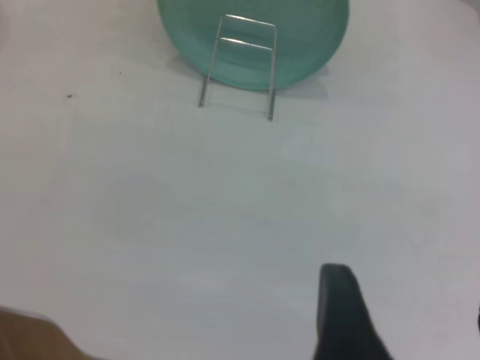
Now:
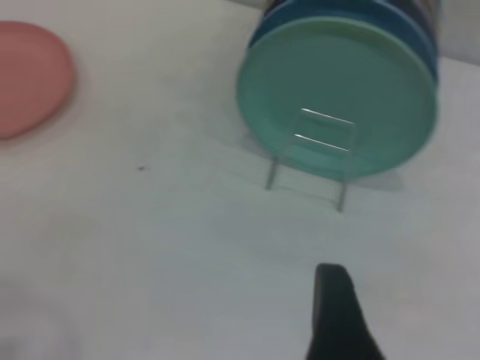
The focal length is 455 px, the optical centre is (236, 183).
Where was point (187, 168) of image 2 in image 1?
[117, 93]
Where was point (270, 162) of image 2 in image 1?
[200, 82]
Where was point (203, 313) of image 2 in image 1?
[148, 222]
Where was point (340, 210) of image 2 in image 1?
[271, 119]
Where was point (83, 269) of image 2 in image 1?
[20, 194]
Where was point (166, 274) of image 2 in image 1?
[107, 191]
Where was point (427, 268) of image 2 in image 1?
[352, 162]
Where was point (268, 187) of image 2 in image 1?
[200, 105]
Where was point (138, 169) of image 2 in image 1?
[66, 97]
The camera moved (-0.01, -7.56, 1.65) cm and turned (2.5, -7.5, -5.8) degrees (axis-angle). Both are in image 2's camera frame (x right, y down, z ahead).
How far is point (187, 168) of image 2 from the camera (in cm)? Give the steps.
In image 1: (117, 93)
Lens distortion: small
With the camera's turn undone = (117, 93) rotated by (-2.5, 7.5, 5.8) degrees = (188, 107)
Parallax in y = 107 - 168 = -61 px
Pixels from centre = 107 - 183 = -76 px
Depth = (focal length * move down - pixels from centre * move ahead) / parallax = (455 * (-7.56) - (-76) * 1.65) / (-61) = (-3439.8 - (-125.4)) / (-61) = -3314.4 / (-61) = 54.3 cm
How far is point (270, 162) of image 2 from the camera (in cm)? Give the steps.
In image 1: (200, 82)
Lens distortion: small
With the camera's turn undone = (200, 82) rotated by (-2.5, 7.5, 5.8) degrees = (269, 103)
Parallax in y = 103 - 162 = -59 px
Pixels from centre = 103 - 183 = -80 px
Depth = (focal length * move down - pixels from centre * move ahead) / parallax = (455 * (-7.56) - (-80) * 1.65) / (-59) = (-3439.8 - (-132)) / (-59) = -3307.8 / (-59) = 56.1 cm
